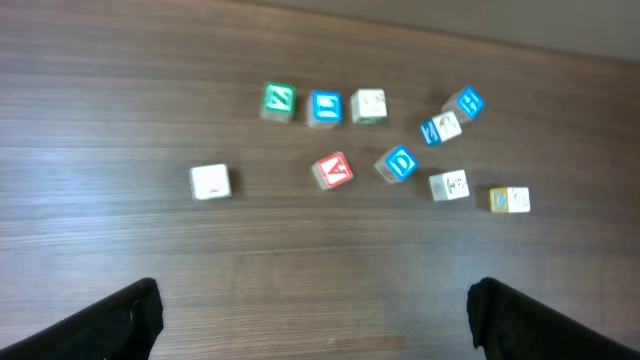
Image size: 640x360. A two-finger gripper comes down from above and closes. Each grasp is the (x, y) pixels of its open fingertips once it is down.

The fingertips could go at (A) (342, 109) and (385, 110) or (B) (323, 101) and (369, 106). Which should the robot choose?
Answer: A

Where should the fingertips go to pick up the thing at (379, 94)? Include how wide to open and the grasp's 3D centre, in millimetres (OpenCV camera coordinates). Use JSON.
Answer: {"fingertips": [[357, 81], [371, 139]], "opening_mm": 70, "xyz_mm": [49, -82, 377]}

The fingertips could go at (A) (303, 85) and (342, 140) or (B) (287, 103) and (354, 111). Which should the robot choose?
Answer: A

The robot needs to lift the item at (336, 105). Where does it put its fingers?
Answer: [[297, 112], [343, 114]]

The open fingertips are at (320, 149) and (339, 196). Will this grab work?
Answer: Yes

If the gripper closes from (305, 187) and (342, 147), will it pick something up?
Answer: Yes

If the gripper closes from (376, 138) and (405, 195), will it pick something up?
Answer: Yes

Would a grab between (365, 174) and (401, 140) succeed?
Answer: Yes

